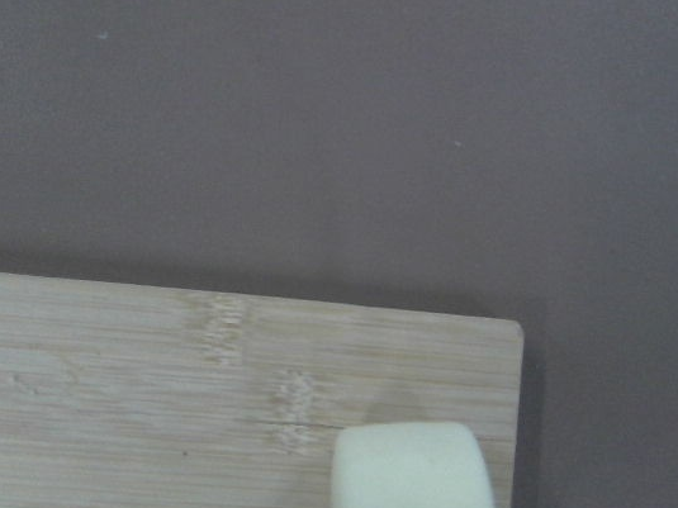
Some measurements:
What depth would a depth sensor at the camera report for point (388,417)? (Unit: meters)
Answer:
around 0.161 m
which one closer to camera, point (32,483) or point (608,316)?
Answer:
point (32,483)
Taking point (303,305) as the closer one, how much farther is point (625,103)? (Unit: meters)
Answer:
around 0.026 m
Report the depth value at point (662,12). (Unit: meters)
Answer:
around 0.192 m
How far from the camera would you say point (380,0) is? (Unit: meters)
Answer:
around 0.190 m
